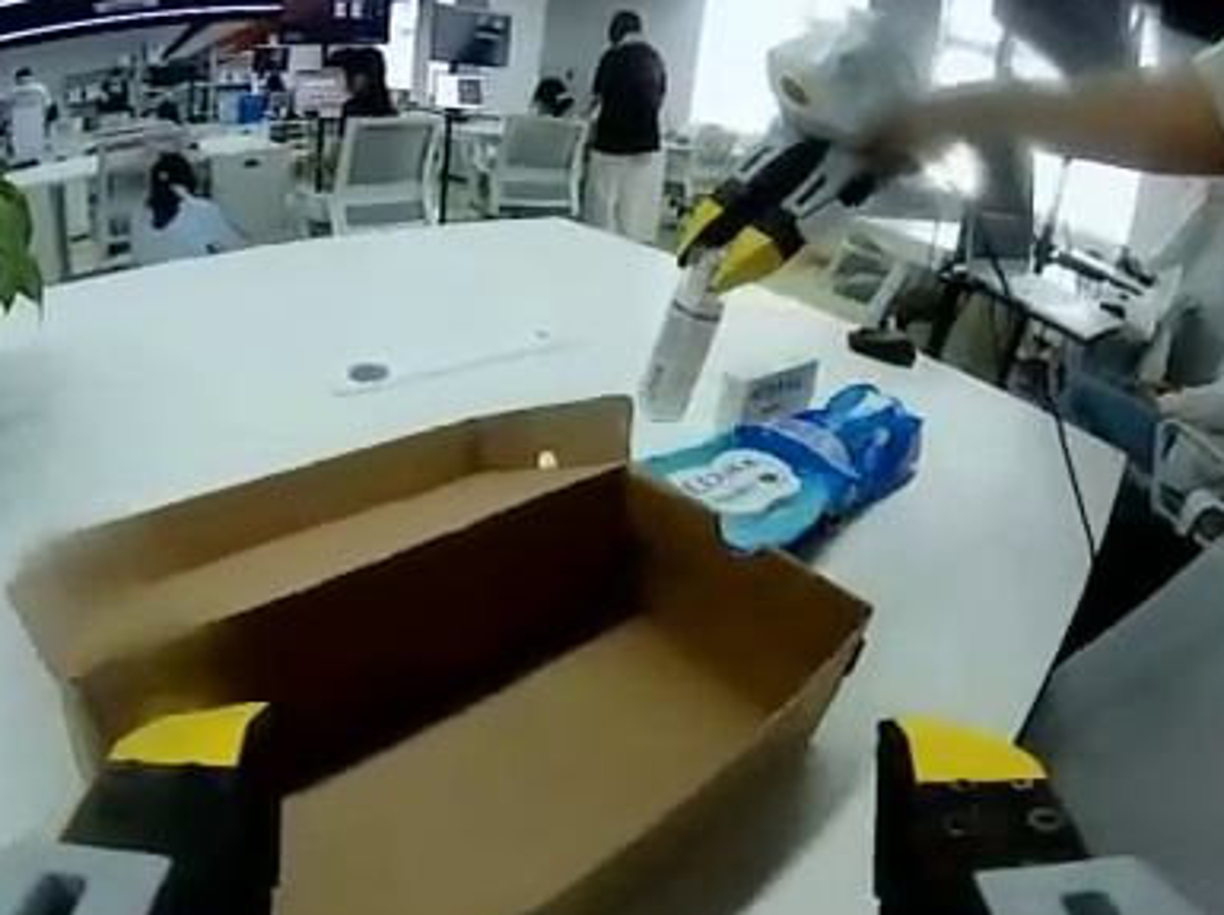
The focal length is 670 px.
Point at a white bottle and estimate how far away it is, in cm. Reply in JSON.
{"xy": [688, 332], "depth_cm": 42.3}
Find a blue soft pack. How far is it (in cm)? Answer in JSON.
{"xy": [780, 481], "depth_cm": 45.0}
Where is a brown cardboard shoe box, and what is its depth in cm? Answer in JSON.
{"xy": [519, 662], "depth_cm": 33.2}
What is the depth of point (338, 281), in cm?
88.8
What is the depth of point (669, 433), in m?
0.58
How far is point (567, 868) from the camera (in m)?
0.23
